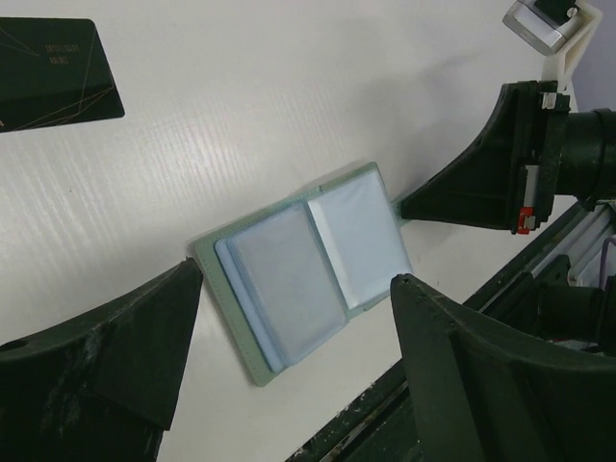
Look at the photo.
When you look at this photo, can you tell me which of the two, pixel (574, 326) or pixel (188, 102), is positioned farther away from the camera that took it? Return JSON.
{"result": "pixel (574, 326)"}
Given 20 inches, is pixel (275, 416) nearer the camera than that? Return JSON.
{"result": true}
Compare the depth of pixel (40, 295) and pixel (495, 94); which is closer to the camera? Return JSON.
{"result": "pixel (40, 295)"}
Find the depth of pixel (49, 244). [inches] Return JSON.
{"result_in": 7.3}
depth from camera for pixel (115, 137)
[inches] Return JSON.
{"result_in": 8.1}
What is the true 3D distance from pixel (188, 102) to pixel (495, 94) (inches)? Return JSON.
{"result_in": 14.6}
